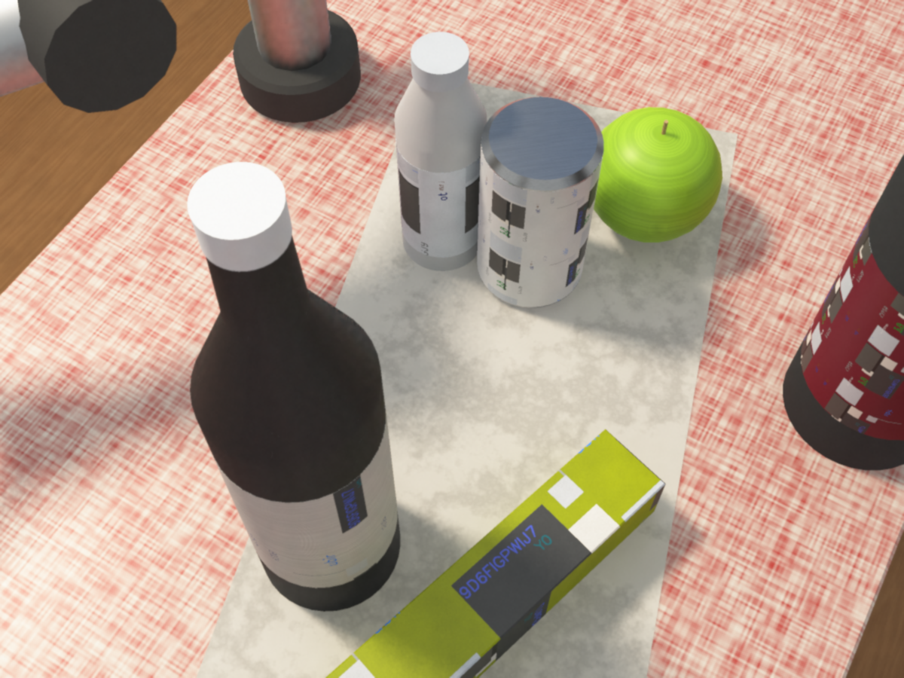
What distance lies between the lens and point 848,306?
535 mm

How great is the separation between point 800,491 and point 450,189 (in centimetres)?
25.9

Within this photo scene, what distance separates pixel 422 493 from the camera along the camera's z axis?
0.61m

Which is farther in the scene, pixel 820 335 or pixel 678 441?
pixel 678 441

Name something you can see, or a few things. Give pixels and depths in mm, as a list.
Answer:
- bottle (439,154): 590 mm

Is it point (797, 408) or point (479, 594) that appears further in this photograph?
point (797, 408)

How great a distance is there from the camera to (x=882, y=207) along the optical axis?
0.49 m

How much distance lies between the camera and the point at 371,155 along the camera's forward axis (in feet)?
2.41

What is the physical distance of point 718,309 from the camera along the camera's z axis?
672mm

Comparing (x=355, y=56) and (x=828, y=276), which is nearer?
(x=828, y=276)

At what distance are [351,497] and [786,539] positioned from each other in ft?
0.87

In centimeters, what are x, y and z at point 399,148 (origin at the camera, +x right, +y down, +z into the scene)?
(-2.9, -10.6, 60.7)

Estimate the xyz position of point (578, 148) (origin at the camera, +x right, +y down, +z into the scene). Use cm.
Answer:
(6.7, -10.1, 57.9)

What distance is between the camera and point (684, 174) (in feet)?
2.09

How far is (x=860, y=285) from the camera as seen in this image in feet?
1.70

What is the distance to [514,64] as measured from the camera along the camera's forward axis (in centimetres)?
77.8

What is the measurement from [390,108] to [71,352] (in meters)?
0.27

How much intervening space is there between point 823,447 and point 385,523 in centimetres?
26.0
